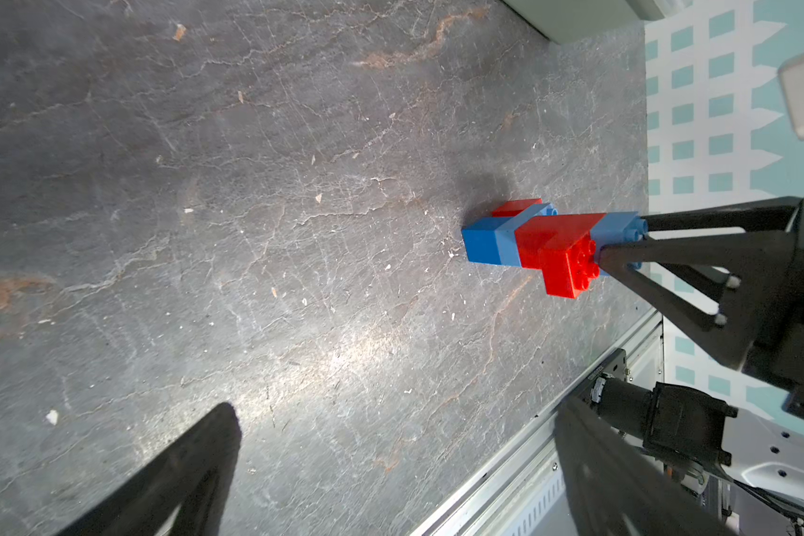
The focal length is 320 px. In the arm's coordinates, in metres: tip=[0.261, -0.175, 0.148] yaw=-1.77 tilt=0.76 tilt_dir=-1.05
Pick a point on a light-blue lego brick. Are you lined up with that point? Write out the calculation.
Light-blue lego brick: pixel (623, 226)
Where the gripper would land if lowered straight down: (272, 329)
Gap right in the image ≈ 0.194 m
Gap up in the image ≈ 0.061 m
Image right, in the arm's axes = (cos(yaw), sin(yaw)) = (cos(-1.77), sin(-1.77)) = (-0.198, -0.980)
Image up, in the arm's axes = (-sin(yaw), cos(yaw)) = (0.980, -0.198)
Move = gap right * image right + gap up * image up = 0.194 * (-0.198, -0.980) + 0.061 * (0.980, -0.198) = (0.021, -0.202) m
Goal = tip + move = (0.261, -0.175) + (0.021, -0.202) = (0.282, -0.377) m
Length of the move = sqrt(0.021^2 + (-0.202)^2) = 0.203 m
Lined up (within 0.02 m)? 0.203 >= 0.02, so no
